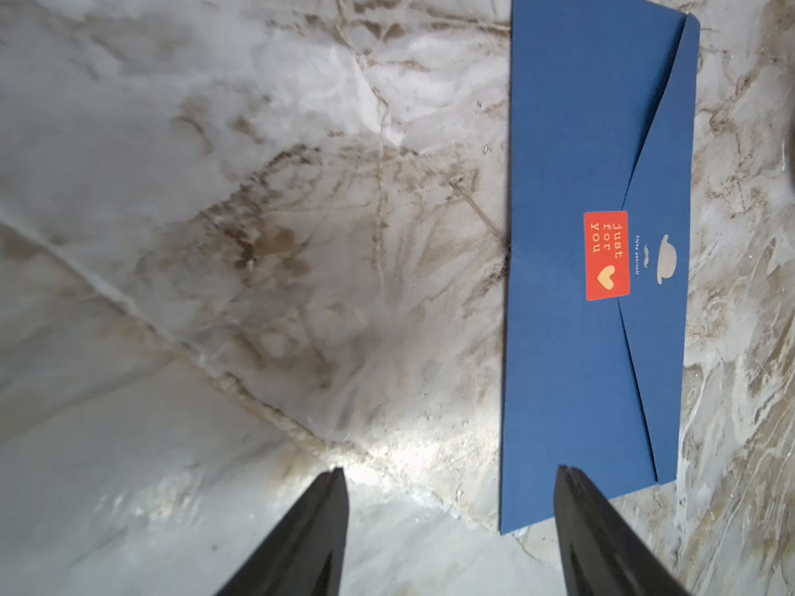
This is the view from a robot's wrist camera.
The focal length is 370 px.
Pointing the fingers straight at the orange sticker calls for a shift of 7 cm right and 2 cm up.
